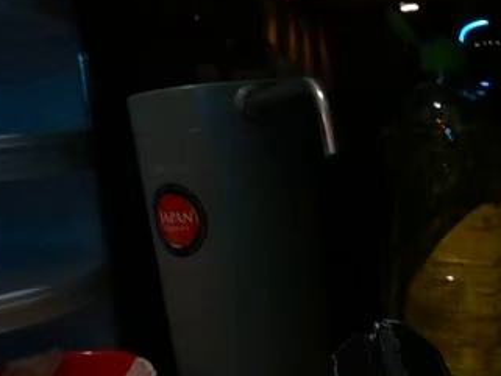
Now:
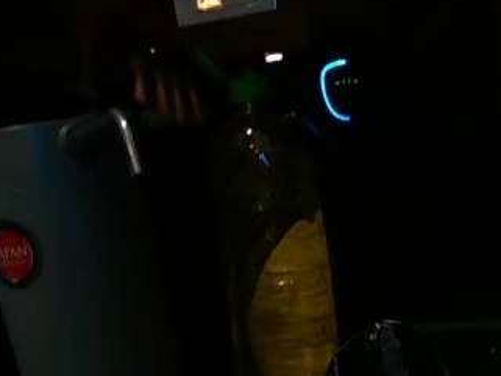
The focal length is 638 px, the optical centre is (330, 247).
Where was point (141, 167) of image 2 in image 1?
[334, 146]
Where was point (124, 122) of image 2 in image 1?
[320, 93]
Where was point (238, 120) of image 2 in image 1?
[424, 91]
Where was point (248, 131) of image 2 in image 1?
[436, 105]
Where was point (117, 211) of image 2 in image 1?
[286, 183]
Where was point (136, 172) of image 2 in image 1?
[330, 152]
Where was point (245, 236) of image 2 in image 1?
[416, 220]
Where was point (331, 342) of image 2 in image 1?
out of view
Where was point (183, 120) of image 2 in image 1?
[357, 85]
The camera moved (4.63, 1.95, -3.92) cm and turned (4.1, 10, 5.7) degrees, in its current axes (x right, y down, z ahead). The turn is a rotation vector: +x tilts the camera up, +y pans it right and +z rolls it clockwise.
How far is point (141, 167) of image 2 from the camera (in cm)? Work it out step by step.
Same point in image 1: (334, 146)
Lens distortion: small
Without the rotation = (334, 146) rotated by (-4.1, -10, -5.7) degrees = (214, 197)
Shift in x = 214 - 141 = 73 px
Pixels from centre = 214 - 330 = -116 px
Depth = (focal length * move right - pixels from centre * move ahead) / shift = (638 * 4.63 - (-116) * (-3.92)) / 73 = (2953.94 - 454.72) / 73 = 2499.22 / 73 = 34.2 cm
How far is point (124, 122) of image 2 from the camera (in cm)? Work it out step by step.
Same point in image 1: (320, 93)
Lens distortion: small
Without the rotation = (320, 93) rotated by (-4.1, -10, -5.7) degrees = (195, 145)
Shift in x = 195 - 124 = 71 px
Pixels from centre = 195 - 330 = -135 px
Depth = (focal length * move right - pixels from centre * move ahead) / shift = (638 * 4.63 - (-135) * (-3.92)) / 71 = (2953.94 - 529.2) / 71 = 2424.74 / 71 = 34.2 cm
